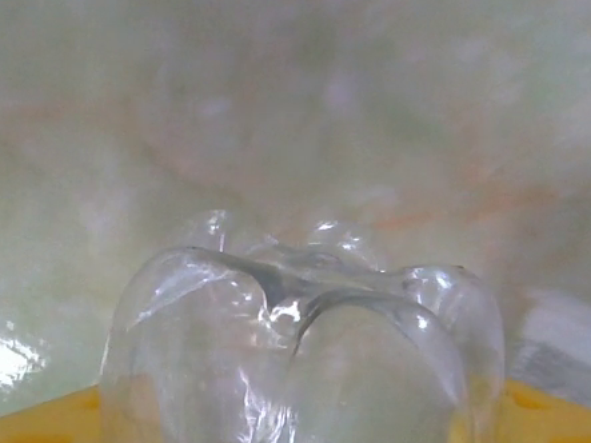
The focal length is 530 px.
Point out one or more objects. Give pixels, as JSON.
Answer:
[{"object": "clear bottle", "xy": [299, 370]}]

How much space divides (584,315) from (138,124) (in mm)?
164

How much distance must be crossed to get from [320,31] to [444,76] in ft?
0.133

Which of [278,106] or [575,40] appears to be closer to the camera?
[278,106]

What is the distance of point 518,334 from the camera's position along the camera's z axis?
0.180 meters

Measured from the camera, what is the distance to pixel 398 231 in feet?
0.527

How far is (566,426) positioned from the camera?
67mm

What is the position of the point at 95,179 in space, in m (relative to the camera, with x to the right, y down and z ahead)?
(-0.052, -0.011, 0.135)

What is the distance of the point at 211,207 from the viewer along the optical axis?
0.474 feet

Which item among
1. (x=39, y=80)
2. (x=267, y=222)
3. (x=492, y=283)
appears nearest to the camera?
(x=39, y=80)

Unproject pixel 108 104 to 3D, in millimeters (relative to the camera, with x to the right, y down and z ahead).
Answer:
(-48, -30, 133)

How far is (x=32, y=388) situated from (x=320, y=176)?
9.7 centimetres

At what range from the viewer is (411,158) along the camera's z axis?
15.7 cm

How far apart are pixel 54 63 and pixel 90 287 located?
58 mm

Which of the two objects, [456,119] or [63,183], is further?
[456,119]

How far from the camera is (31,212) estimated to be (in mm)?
133

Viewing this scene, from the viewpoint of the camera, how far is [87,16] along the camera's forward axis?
0.128 m

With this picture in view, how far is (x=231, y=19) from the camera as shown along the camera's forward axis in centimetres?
13.6
